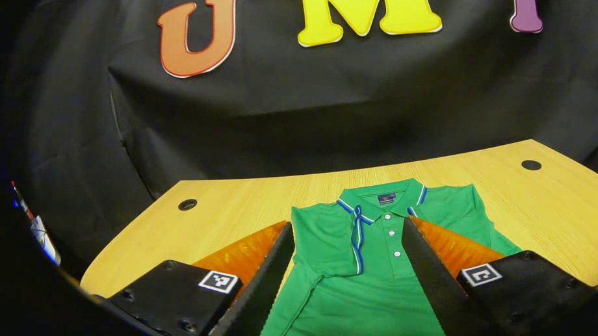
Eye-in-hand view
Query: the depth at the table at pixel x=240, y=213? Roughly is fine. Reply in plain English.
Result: 41cm from the camera.
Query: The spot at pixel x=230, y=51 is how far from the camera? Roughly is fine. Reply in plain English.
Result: Maybe 40cm.
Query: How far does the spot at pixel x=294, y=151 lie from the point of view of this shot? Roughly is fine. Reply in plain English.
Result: Close to 49cm.
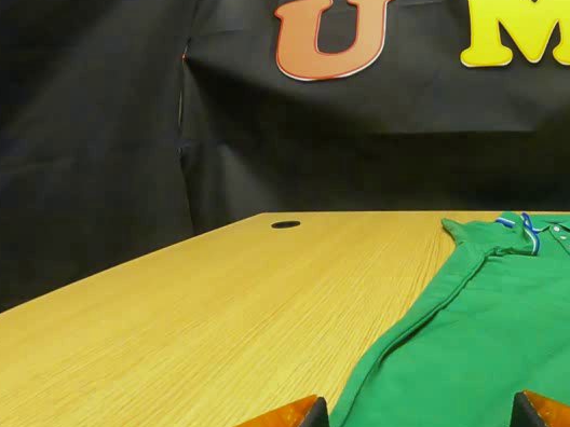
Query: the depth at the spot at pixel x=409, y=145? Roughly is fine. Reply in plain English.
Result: 66cm from the camera.
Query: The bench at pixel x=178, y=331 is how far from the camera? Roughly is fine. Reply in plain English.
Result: Maybe 28cm.
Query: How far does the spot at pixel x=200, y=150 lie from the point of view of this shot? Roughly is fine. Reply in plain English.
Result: Close to 89cm.
